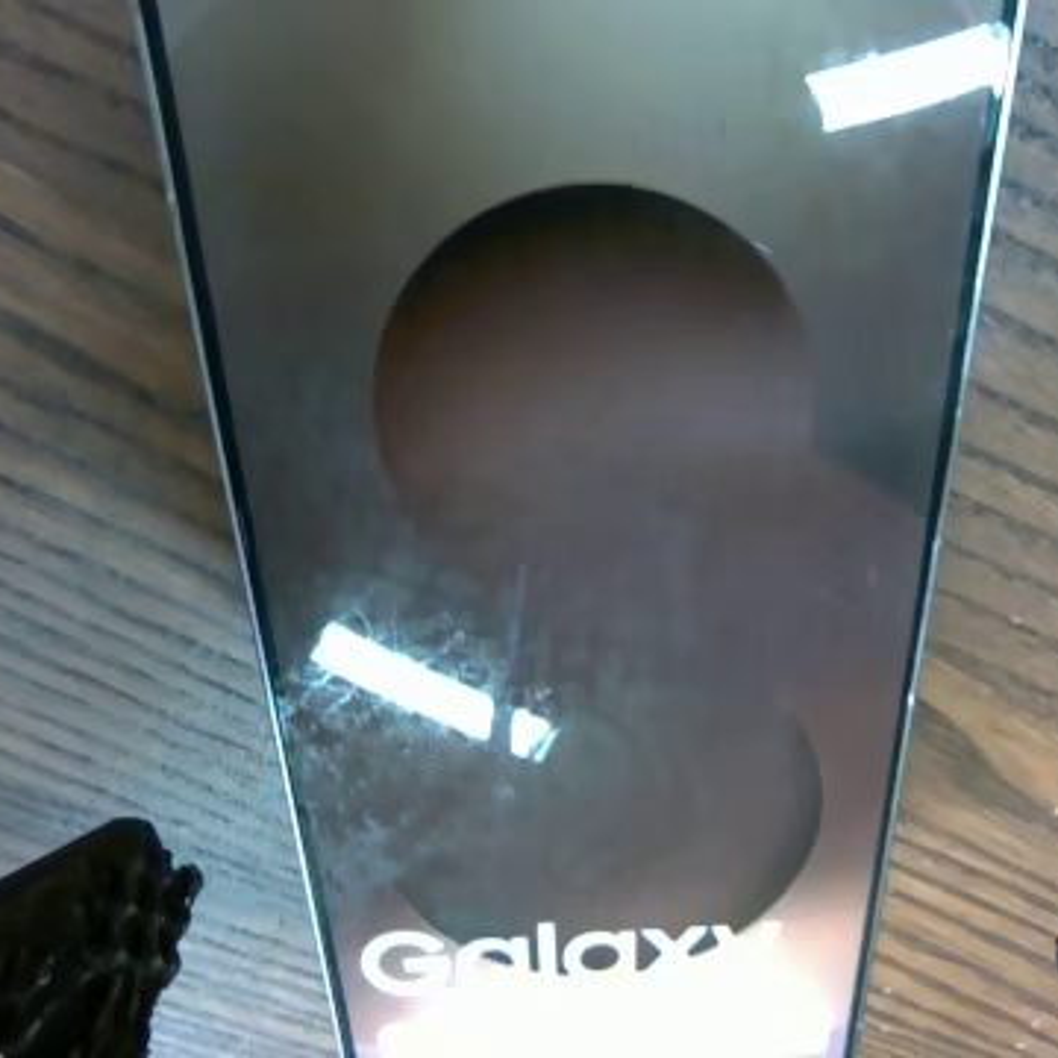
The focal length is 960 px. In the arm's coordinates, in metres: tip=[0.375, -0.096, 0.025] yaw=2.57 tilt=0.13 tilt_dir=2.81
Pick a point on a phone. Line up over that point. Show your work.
Phone: pixel (583, 230)
Where the gripper would land: (599, 707)
Error right in the picture: about -0.002 m
Error up in the picture: about 0.058 m
Picture right, in the arm's axes = (cos(yaw), sin(yaw)) = (cos(2.57), sin(2.57)) = (-0.841, 0.541)
Picture up, in the arm's axes = (-sin(yaw), cos(yaw)) = (-0.541, -0.841)
Move = error right * picture right + error up * picture up = -0.002 * (-0.841, 0.541) + 0.058 * (-0.541, -0.841) = (-0.030, -0.050) m
Target = tip + move = (0.375, -0.096) + (-0.030, -0.050) = (0.345, -0.146) m
Distance to move = sqrt((-0.030)^2 + (-0.050)^2) = 0.058 m
Lined up before the move (within 0.02 m)? 0.058 >= 0.02, so no
